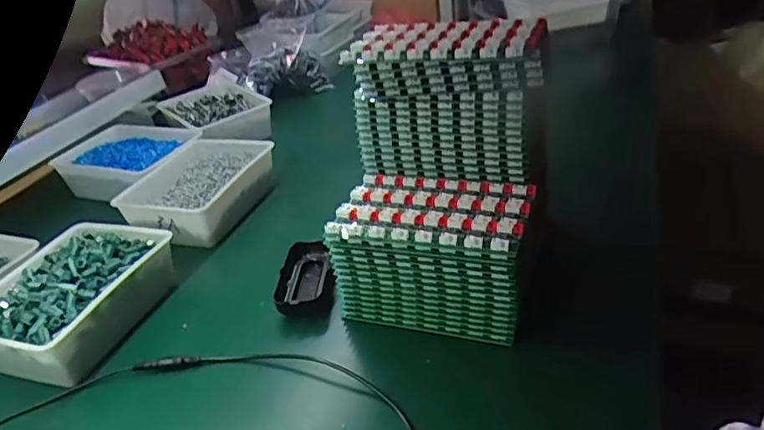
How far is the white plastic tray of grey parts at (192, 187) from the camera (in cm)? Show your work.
Opposite edges: (149, 227), (267, 140)
Real size ≈ 20.5 cm
Apparent size = √((267 − 149)² + (227 − 140)²) = 147 px
Focal length ≈ 590 px
Distance from the camera = focal length × real size / apparent size = 590 × 20.5 / 147 = 82.3 cm
